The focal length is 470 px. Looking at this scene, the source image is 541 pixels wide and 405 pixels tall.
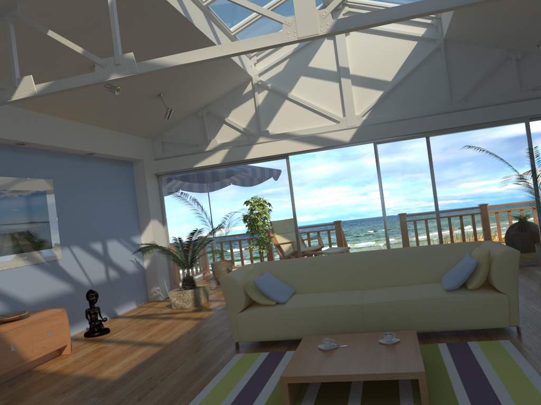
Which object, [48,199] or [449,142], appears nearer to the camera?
[48,199]

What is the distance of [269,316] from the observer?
395cm

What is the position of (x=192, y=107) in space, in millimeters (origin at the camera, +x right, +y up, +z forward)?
(-1195, 1454, 7184)

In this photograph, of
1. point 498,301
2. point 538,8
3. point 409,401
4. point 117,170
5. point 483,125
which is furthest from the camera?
point 117,170

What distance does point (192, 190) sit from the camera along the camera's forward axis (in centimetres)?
754

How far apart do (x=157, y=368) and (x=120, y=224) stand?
133 inches

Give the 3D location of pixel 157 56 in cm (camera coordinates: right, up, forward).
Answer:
(-127, 164, 525)

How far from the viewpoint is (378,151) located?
6.79 metres

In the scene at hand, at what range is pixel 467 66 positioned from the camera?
21.4ft

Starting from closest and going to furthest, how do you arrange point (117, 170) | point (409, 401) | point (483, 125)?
point (409, 401) < point (483, 125) < point (117, 170)

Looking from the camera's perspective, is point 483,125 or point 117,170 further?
point 117,170

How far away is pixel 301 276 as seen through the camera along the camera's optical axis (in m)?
4.55

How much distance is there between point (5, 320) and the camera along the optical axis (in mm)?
4170

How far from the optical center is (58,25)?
3.99 meters

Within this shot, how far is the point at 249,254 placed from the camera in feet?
24.0

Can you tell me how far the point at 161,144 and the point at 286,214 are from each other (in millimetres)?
2347

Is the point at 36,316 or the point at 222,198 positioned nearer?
the point at 36,316

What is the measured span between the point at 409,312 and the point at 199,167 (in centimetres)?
457

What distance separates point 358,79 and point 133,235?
4.08 meters

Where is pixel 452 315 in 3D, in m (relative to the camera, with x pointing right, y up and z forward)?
(1.40, -0.87, 3.60)

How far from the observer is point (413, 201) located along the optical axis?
667cm

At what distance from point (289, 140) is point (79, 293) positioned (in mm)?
3575

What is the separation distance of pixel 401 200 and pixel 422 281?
262cm
